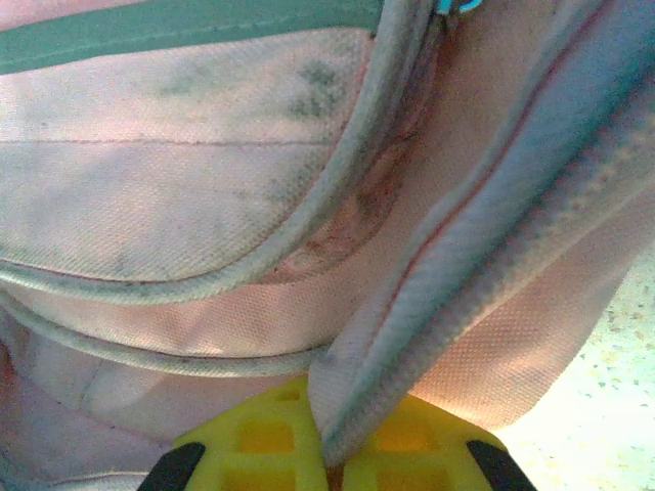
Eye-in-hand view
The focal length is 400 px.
> Report the point-to-point distance between the spot at pixel x=634, y=303 and the spot at pixel x=182, y=368. Report lengths in cm.
12.1cm
> How much distance separates the camera from the spot at pixel x=182, y=368, in cm?
10.4cm
> Along the viewing direction, how far away is the spot at pixel x=106, y=270, in cm?
8.7cm
> Please estimate how far the spot at pixel x=186, y=20 lies from the spot at pixel x=106, y=270. Report lengths in cm.
5.6cm
> What's the camera's distance to the spot at pixel x=186, y=20, in cm?
8.4cm
> is the spot at pixel x=282, y=256 behind the spot at pixel x=127, y=310 depth-wise
no
> Tell me the distance from the viewpoint to the spot at pixel x=634, y=303. Report lengths in cm.
10.7cm
